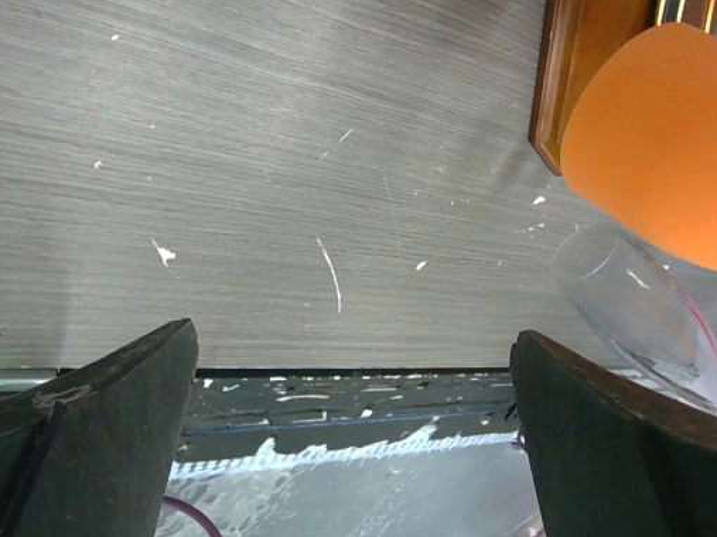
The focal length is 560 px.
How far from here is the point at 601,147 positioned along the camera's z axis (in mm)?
215

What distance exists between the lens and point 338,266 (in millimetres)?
393

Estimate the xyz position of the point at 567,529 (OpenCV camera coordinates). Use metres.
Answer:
(0.042, 0.052, 0.109)

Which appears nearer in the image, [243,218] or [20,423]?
[20,423]

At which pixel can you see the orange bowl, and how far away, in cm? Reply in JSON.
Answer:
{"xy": [700, 154], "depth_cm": 18.8}

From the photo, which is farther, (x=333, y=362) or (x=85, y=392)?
(x=333, y=362)

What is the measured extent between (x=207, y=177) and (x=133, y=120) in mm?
50

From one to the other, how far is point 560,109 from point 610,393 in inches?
11.93

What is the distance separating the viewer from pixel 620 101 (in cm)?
20.9

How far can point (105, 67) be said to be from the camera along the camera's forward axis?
252mm

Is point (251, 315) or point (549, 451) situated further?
point (251, 315)

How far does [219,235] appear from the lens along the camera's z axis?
0.336m

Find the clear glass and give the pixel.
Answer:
[637,303]

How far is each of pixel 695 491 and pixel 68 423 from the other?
0.288ft

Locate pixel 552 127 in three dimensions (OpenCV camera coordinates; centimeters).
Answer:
(13.0, -9.4, 37.0)

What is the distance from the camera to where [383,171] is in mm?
355

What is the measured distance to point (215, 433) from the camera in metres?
0.457

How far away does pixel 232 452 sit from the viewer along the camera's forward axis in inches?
19.09

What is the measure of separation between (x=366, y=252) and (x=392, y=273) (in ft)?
0.117
